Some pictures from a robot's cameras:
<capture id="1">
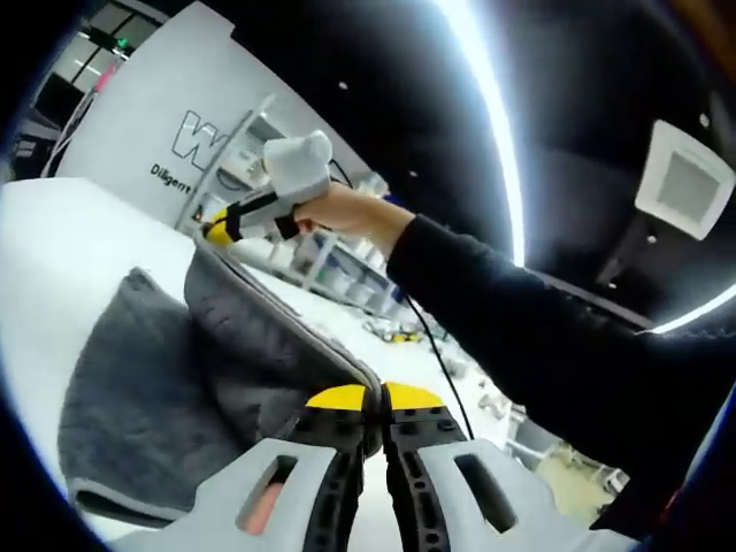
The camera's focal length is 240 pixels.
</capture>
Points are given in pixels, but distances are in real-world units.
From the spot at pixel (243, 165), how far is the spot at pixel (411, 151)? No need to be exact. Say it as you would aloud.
Two hundred nine centimetres.
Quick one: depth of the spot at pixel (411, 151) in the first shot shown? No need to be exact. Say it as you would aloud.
Two hundred ninety centimetres.
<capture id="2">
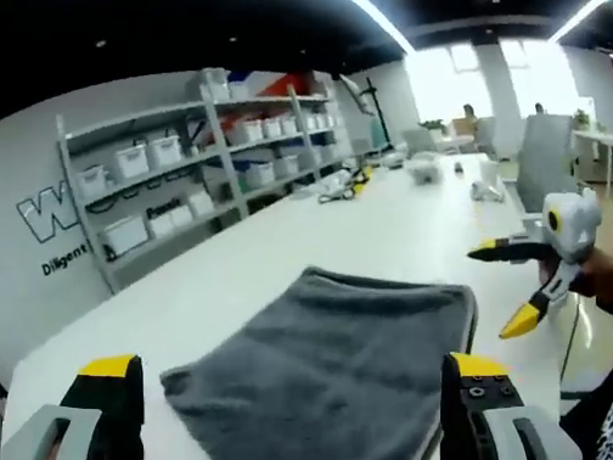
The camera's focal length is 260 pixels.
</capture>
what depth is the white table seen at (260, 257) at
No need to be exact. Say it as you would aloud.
Seventy-three centimetres.
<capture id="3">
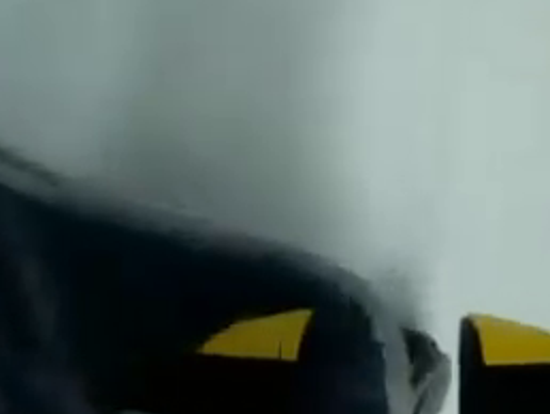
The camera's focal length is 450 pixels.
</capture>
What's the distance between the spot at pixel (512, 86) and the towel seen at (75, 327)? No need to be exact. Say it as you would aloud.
Twenty-one centimetres.
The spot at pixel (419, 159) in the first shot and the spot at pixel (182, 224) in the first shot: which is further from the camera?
The spot at pixel (419, 159) in the first shot.
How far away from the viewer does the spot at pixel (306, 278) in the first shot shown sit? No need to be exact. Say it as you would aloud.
Two hundred sixty-two centimetres.
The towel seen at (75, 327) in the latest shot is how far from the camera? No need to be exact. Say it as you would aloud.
Seventeen centimetres.
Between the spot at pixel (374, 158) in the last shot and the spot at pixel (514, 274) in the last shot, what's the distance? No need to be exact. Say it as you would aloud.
Eight centimetres.
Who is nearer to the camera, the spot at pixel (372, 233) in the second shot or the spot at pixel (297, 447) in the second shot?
The spot at pixel (297, 447) in the second shot.
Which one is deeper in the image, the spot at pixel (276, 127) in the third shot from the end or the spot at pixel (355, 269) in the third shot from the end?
The spot at pixel (355, 269) in the third shot from the end.
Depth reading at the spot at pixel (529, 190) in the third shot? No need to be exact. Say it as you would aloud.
Seventeen centimetres.
